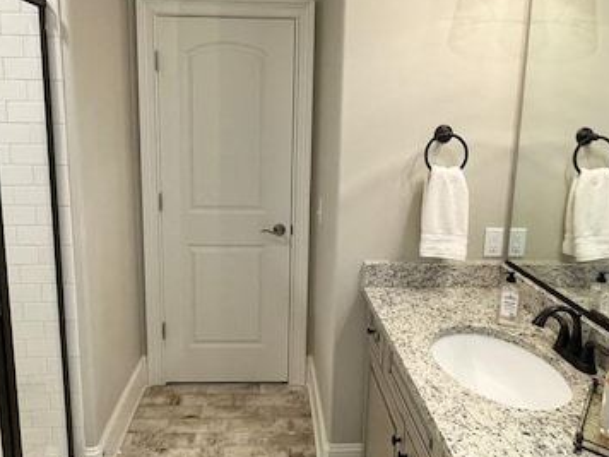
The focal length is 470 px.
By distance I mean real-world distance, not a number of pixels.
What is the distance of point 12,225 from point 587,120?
2053 millimetres

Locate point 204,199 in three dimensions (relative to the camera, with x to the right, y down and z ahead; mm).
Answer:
(-567, -174, 2617)

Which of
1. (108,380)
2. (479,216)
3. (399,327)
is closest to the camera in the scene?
(399,327)

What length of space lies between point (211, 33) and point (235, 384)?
2.03 m

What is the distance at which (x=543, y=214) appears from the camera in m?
1.75

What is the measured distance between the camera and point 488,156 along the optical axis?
6.06 feet

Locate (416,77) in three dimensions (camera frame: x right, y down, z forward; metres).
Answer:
(0.42, -0.57, 1.73)

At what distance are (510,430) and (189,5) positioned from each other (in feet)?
7.44

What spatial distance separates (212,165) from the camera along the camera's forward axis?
2.56 m

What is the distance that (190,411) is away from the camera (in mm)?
2654

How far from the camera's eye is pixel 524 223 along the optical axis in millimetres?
1840

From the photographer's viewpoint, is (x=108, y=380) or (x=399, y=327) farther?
(x=108, y=380)

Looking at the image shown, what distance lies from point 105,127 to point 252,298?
127cm

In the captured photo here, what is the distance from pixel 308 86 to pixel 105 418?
188 cm

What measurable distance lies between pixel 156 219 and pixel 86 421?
103 cm

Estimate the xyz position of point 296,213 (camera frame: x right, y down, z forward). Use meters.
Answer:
(-0.05, -0.10, 2.63)

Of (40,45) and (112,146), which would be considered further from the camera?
(112,146)

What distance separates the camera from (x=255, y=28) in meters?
2.38

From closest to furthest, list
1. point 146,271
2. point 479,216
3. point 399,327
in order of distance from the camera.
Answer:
point 399,327 → point 479,216 → point 146,271

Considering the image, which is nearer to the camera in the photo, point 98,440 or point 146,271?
point 98,440

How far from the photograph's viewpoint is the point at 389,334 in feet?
5.11

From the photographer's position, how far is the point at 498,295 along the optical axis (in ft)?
6.17

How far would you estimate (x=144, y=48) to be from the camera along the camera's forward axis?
7.67 ft
